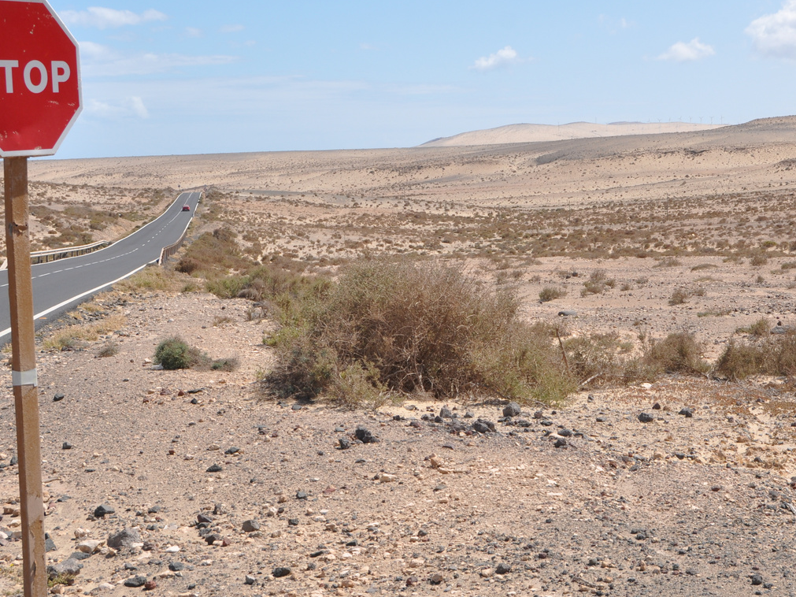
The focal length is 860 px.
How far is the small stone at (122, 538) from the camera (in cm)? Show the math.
Endpoints: (106, 542), (141, 535)
True span ≈ 21.9 cm
Span in the image = √((141 - 106)² + (542 - 535)²) = 36 px
Depth = focal length × true span / span in the image = 860 × 21.9 / 36 = 523.2 cm
